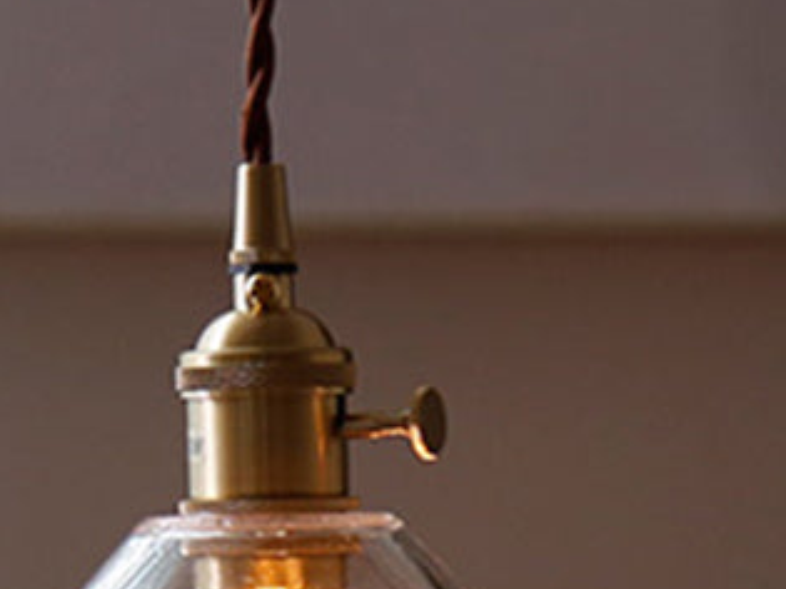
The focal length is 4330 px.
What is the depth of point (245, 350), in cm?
94.2
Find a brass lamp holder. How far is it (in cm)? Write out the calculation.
Pixel: (278, 380)
Endpoints: (243, 163), (305, 512)
Span in pixels = sqrt((305 - 243)**2 + (512 - 163)**2) = 354 px
Physical span ~ 7.7 cm
Depth = focal length * physical span / span in pixels = 4330 * 7.7 / 354 = 94.2 cm
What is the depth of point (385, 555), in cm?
93.5
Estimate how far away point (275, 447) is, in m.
0.94
